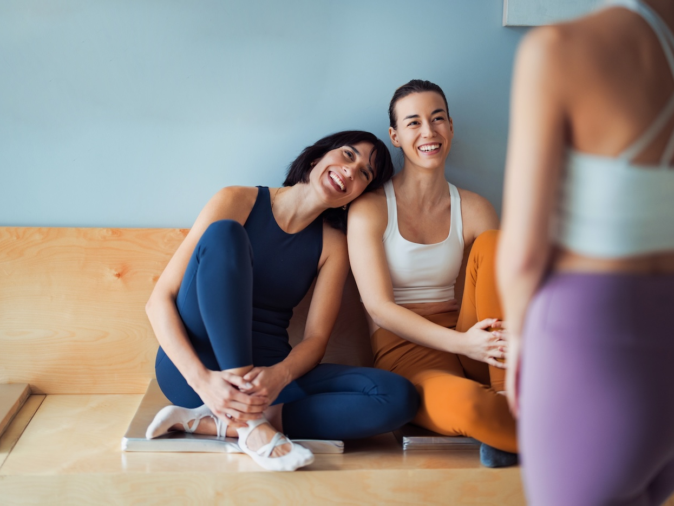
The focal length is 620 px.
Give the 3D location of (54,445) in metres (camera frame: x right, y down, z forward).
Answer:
(-0.73, 0.50, 1.58)

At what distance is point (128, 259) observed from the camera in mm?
1949

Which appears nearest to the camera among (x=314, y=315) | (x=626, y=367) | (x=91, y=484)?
(x=626, y=367)

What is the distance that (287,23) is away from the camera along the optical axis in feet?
6.38

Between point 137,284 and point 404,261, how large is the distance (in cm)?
85

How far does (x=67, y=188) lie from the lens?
195 cm

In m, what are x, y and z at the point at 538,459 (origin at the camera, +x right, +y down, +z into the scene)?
(0.27, 0.27, 0.83)

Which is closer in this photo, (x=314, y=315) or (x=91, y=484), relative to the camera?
(x=91, y=484)

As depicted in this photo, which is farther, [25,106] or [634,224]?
[25,106]

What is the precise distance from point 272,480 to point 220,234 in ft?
1.96

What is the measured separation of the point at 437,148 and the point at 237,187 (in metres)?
0.60

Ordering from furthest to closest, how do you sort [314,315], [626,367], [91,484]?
[314,315], [91,484], [626,367]

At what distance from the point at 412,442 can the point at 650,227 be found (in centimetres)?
97

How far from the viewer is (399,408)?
1.55 meters

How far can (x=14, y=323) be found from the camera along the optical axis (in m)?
1.91

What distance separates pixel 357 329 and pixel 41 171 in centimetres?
112

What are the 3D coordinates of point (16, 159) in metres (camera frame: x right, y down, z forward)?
(-1.00, -0.29, 1.91)

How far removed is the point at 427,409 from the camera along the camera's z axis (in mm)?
1605

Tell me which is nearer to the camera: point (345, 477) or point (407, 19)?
point (345, 477)

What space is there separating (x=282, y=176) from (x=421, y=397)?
0.85 meters

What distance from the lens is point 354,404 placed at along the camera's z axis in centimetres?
157

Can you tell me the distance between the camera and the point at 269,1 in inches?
75.9

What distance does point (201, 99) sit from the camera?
1959mm
